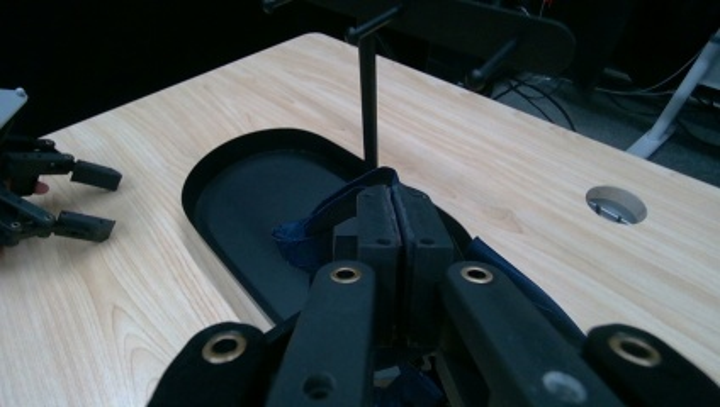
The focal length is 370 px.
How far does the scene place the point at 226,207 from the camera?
1.164 feet

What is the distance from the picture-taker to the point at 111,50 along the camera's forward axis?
81.1 cm

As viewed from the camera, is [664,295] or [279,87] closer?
[664,295]

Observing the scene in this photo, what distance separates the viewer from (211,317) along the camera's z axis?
0.275 metres

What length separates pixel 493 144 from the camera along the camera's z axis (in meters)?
0.407

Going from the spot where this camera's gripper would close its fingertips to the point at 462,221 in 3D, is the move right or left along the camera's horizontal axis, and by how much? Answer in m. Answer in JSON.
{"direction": "right", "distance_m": 0.084}

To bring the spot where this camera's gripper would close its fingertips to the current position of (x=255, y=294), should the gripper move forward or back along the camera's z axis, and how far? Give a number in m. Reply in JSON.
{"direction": "forward", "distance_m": 0.173}

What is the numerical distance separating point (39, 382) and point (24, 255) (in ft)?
0.450

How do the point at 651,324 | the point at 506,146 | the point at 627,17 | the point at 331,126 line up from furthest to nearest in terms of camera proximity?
the point at 627,17
the point at 331,126
the point at 506,146
the point at 651,324

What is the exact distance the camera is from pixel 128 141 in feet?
1.469

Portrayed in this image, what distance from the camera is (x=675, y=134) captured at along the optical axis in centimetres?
144.7

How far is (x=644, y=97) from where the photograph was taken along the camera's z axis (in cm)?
161.8

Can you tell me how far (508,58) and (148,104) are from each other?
1.629 ft

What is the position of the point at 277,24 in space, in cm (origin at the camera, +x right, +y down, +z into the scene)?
(-27.1, -59.3, 121.9)

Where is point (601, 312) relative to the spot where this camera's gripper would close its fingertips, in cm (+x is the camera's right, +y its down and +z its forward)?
(16.5, 7.2, 15.1)

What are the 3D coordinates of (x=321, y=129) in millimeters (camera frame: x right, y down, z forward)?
(-45, -88, 443)

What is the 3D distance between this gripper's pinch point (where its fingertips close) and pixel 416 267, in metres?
0.035

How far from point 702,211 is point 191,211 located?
18.15 inches

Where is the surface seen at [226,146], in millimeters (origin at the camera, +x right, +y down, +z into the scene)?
(-138, -59, 383)

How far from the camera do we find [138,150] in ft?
1.423

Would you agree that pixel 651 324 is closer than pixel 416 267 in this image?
No

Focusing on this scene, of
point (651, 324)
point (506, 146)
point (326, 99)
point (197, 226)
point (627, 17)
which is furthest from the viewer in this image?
point (627, 17)

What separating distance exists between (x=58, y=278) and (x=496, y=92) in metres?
1.757

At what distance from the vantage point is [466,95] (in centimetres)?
48.2

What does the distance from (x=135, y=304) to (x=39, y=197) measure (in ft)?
0.664

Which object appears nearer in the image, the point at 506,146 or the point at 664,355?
the point at 664,355

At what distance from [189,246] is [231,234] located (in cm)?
3.8
